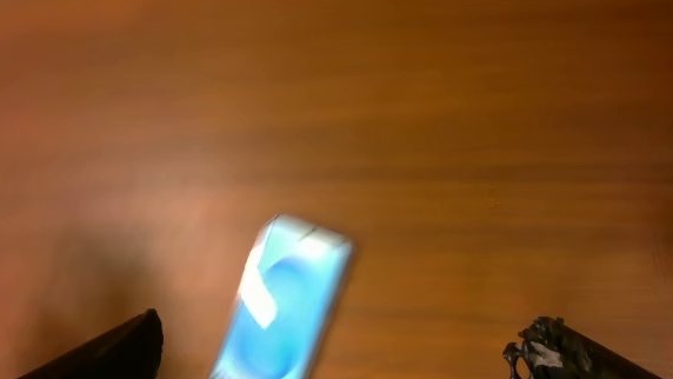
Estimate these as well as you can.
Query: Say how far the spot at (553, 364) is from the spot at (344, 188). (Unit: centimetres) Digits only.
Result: 21
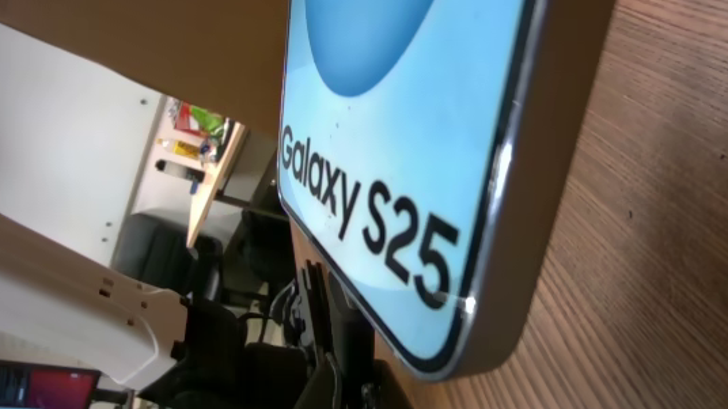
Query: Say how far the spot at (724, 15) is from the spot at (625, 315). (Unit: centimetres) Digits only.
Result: 15
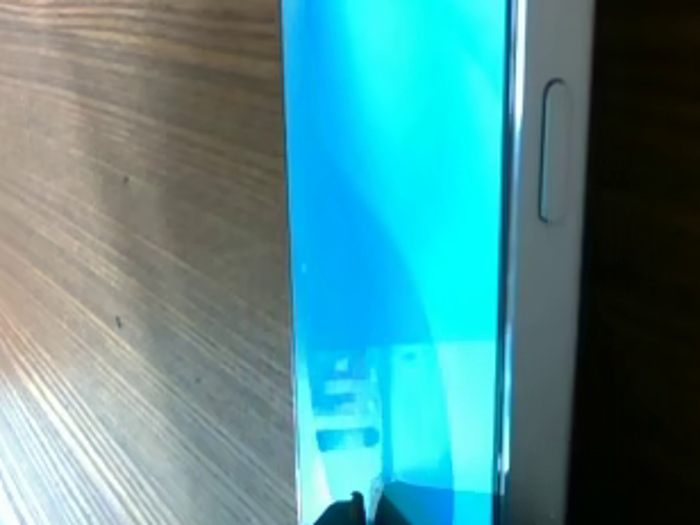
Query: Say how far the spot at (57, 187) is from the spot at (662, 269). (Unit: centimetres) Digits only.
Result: 21
